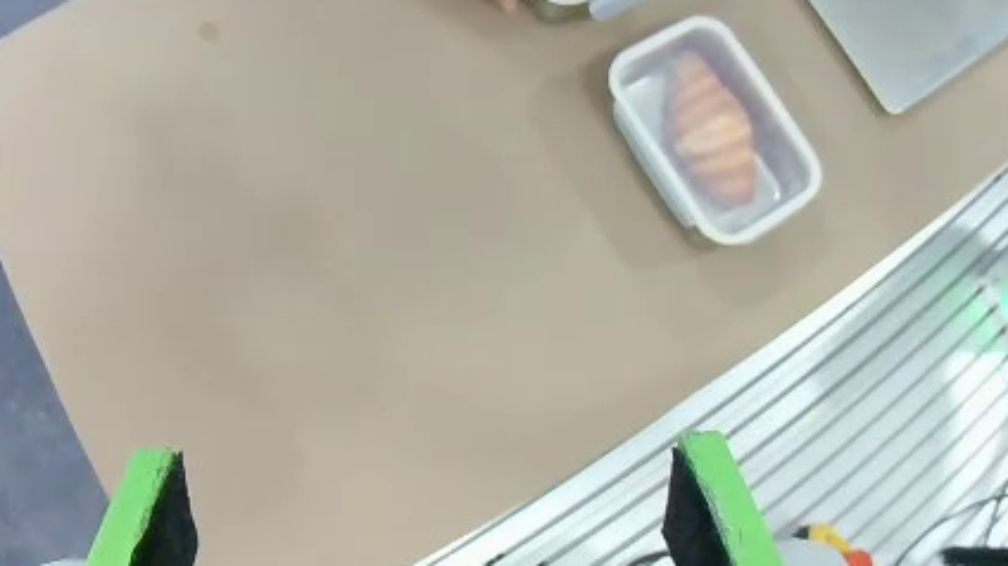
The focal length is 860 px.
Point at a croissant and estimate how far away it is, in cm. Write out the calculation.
Pixel: (707, 117)
Edges: (673, 75), (752, 194)
Apparent span = sqrt((752 - 673)**2 + (194 - 75)**2) = 143 px
Physical span ~ 13.0 cm
Distance from the camera = focal length * physical span / apparent span = 860 * 13.0 / 143 = 78.2 cm
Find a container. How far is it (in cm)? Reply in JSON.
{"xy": [788, 162], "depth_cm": 72.2}
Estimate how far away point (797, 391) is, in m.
0.846
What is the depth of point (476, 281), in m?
0.716
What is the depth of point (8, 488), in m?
1.495
